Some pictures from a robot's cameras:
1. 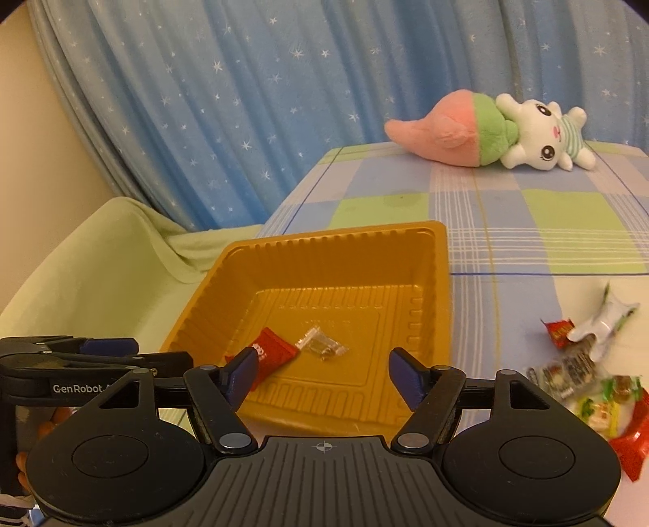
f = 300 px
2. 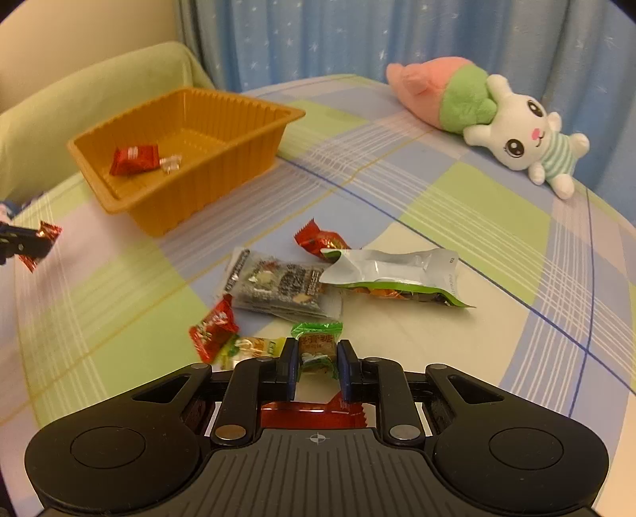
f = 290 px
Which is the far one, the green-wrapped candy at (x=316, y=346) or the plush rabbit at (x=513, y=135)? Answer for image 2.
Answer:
Of the pair the green-wrapped candy at (x=316, y=346) and the plush rabbit at (x=513, y=135), the one farther out is the plush rabbit.
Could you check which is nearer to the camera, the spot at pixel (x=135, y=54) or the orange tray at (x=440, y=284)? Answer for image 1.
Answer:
Comparing the spot at pixel (x=135, y=54) and the orange tray at (x=440, y=284), the smaller distance from the camera belongs to the orange tray at (x=440, y=284).
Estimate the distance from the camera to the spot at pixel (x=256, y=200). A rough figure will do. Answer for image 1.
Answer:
The depth of the spot at pixel (x=256, y=200) is 1035 mm.
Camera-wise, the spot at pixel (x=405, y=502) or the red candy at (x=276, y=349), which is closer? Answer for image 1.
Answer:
The nearer to the camera, of the spot at pixel (x=405, y=502) and the red candy at (x=276, y=349), is the spot at pixel (x=405, y=502).
